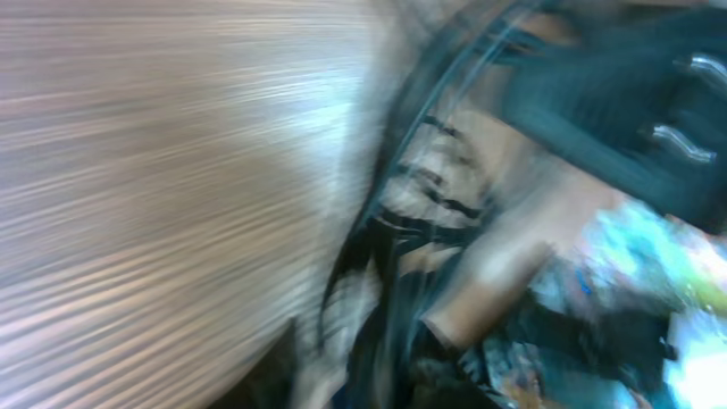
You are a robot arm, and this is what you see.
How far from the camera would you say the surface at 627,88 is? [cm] Roughly 11.3 centimeters.
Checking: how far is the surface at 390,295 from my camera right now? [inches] Roughly 12.6 inches.
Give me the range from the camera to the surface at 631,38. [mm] Roughly 108 millimeters.
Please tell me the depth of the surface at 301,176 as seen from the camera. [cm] Roughly 25.4 centimeters.
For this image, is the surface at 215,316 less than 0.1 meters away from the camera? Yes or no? No.
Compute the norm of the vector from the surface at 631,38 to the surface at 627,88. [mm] Roughly 14 millimeters.
